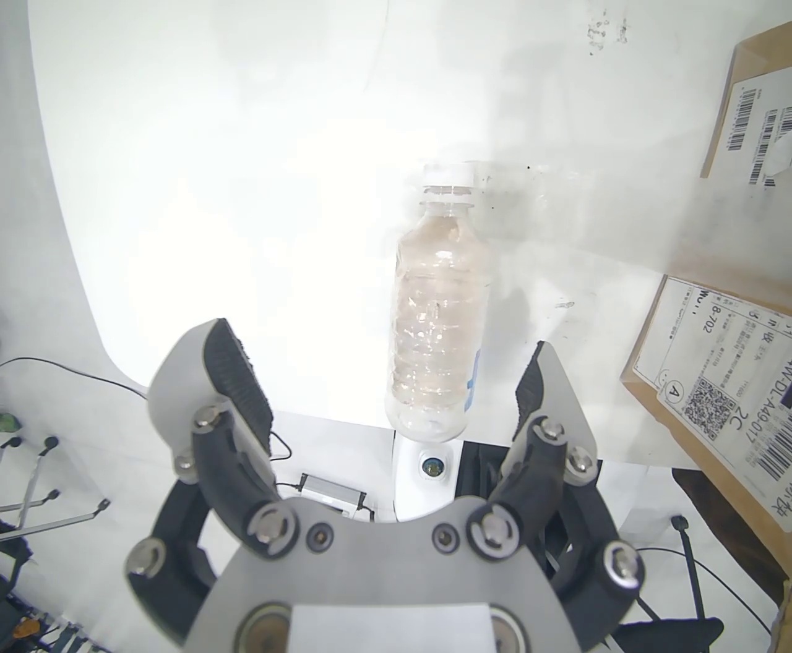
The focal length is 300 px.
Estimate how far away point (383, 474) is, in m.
1.16
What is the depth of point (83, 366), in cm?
118.1
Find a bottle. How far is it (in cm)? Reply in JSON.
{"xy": [441, 289], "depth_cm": 17.3}
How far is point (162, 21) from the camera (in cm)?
17.2
